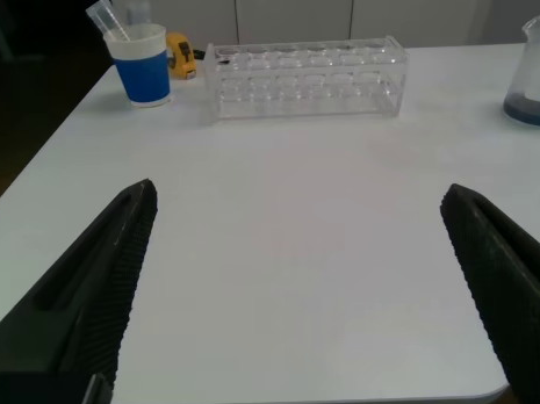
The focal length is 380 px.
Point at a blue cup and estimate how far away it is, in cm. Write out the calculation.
Location: (137, 53)
Edge pixels: (120, 74), (167, 60)
Size in the image = √((167 - 120)² + (74 - 60)²) = 49 px
True size ≈ 6.3 cm
Distance from the camera = focal length · true size / size in the image = 380 · 6.3 / 49 = 48.9 cm
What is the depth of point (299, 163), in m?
0.399
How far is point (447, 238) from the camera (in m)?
0.307
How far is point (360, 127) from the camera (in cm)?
45.1
